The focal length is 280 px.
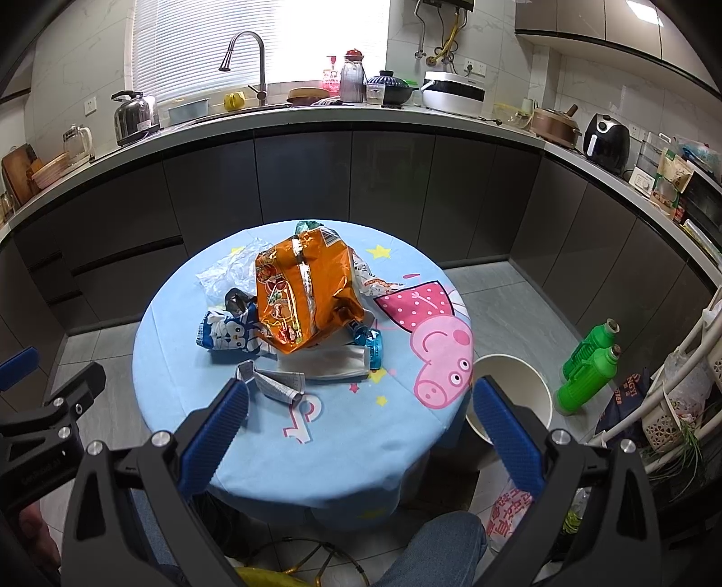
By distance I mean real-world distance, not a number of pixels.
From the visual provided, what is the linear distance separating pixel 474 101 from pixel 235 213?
1158mm

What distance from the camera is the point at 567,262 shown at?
3.675 feet

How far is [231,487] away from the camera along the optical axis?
22.4 cm

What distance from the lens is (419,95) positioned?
45.42 inches

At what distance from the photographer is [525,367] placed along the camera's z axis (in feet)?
1.547

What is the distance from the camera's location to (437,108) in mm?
1037

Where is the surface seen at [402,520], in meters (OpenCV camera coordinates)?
(0.118, 0.643, 0.616)

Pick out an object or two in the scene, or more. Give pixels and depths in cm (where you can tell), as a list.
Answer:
- flat white packet (334, 364): 33.2 cm
- clear plastic bag (230, 271)
- white rack (653, 401)
- white bin (515, 398)
- large orange snack bag (303, 294): 33.9 cm
- light blue cartoon cloth (343, 447): 27.2 cm

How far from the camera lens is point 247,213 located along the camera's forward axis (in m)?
0.931

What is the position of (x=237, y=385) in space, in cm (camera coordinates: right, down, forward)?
(-5.0, 3.4, 10.0)

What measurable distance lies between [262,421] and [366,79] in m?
1.348

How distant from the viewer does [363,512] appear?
276 millimetres

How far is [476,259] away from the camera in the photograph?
1491mm

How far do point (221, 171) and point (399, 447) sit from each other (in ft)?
3.125

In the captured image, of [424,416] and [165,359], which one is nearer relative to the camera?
[424,416]

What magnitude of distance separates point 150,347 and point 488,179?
1.377m

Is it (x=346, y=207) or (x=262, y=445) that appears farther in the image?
(x=346, y=207)

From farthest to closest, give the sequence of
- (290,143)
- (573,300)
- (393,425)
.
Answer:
1. (573,300)
2. (290,143)
3. (393,425)
